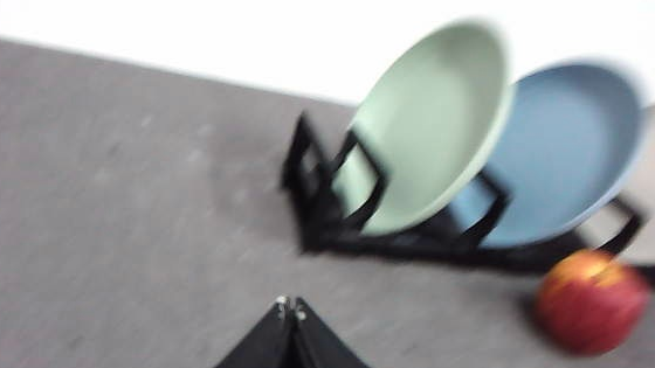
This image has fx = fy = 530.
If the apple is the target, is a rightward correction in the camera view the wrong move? No
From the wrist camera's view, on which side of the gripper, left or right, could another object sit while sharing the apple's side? Right
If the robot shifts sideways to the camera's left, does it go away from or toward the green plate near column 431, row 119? Away from
